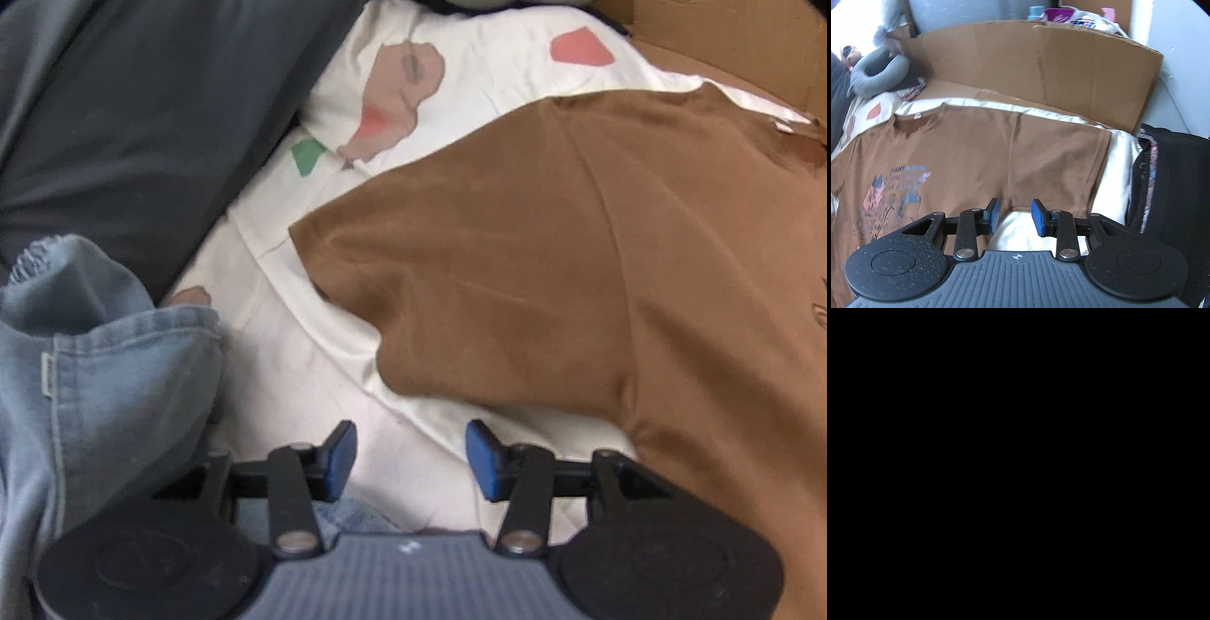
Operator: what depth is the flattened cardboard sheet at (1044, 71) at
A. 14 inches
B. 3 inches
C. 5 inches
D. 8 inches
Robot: A
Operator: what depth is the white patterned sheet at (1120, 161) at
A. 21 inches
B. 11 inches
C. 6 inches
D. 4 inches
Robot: B
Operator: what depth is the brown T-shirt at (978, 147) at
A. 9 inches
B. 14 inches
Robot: B
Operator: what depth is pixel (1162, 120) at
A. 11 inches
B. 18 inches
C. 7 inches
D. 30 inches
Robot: A
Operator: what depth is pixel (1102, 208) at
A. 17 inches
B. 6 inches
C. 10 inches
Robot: C
